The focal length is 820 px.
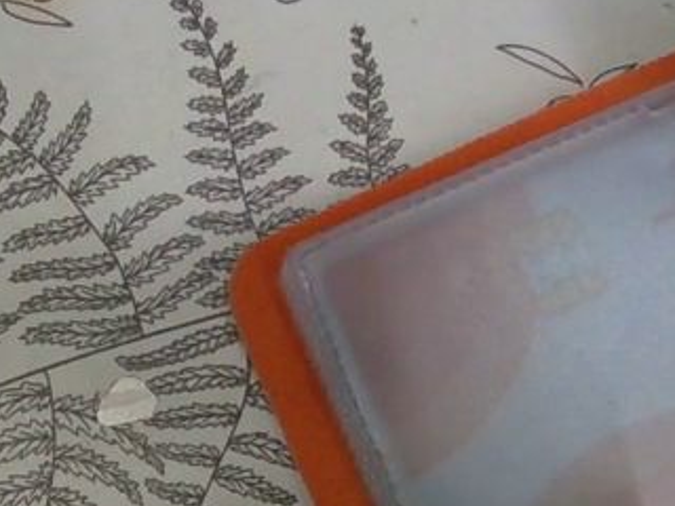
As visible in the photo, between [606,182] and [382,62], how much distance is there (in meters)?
0.03

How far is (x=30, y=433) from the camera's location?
0.10m

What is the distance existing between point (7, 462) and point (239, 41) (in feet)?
0.20

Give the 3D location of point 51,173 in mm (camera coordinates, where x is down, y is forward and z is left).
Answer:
(-10, 105, 37)

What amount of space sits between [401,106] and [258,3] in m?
0.02

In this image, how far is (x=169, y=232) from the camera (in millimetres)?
105

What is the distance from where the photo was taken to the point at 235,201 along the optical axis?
0.349 ft

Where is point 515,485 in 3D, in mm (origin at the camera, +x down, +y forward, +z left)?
(28, 99, -21)

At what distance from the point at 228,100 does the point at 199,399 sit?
0.04m

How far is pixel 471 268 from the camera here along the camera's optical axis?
102mm

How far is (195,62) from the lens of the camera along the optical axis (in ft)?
0.36

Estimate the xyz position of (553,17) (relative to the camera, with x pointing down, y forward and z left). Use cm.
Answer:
(-3.1, 11.4, -2.9)

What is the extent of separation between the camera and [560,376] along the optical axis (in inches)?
3.95

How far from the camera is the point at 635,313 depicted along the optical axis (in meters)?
0.10

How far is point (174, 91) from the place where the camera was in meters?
0.11

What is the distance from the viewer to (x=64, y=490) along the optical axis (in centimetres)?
9.9

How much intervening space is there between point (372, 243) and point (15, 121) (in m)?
0.05

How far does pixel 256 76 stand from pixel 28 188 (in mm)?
33
